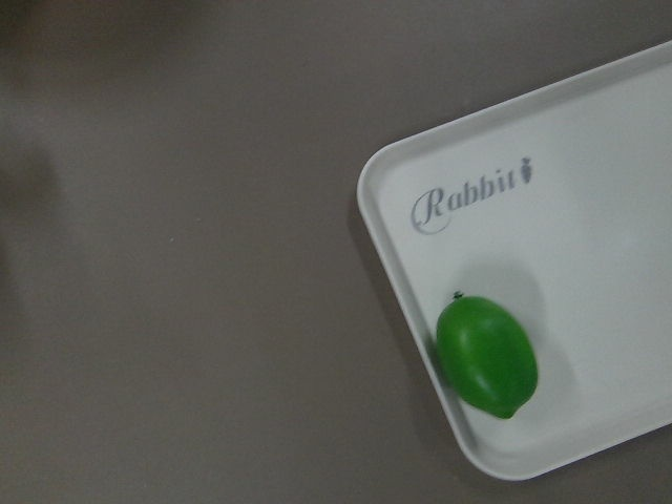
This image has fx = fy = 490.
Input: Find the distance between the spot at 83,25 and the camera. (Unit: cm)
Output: 33.4
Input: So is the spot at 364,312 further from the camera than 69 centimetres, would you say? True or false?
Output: false
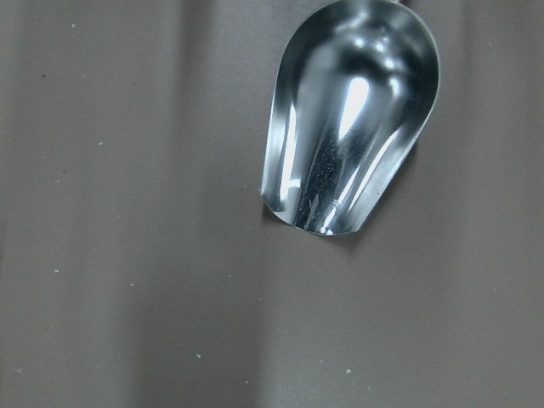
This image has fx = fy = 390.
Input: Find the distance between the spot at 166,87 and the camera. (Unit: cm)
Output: 28.5
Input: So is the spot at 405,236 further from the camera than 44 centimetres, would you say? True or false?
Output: false
